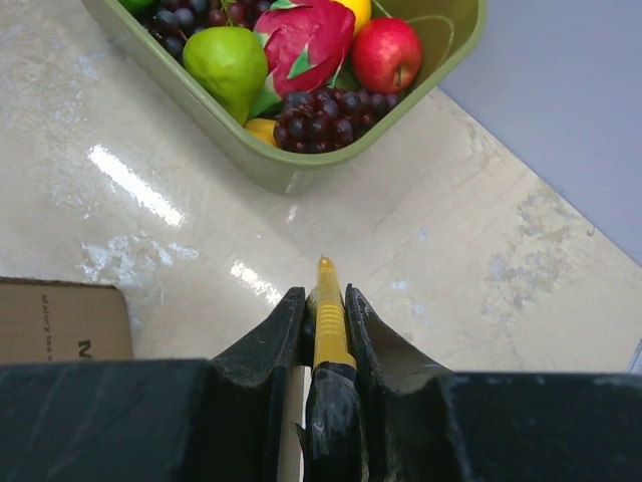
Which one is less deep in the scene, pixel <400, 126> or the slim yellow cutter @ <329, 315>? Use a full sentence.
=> Weighing pixel <400, 126> against the slim yellow cutter @ <329, 315> for camera distance, the nearer is the slim yellow cutter @ <329, 315>.
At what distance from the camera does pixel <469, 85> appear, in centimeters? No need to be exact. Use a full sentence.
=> From where the picture was taken, pixel <469, 85> is about 50 centimeters away.
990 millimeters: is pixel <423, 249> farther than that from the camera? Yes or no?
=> no
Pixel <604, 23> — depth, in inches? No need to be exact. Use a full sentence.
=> Pixel <604, 23> lies at roughly 14 inches from the camera.
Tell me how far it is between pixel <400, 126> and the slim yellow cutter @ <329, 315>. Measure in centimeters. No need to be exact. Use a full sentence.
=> Taking depth into account, pixel <400, 126> and the slim yellow cutter @ <329, 315> are 44 centimeters apart.
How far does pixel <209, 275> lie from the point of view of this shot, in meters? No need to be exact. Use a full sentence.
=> Pixel <209, 275> lies at roughly 0.43 meters from the camera.
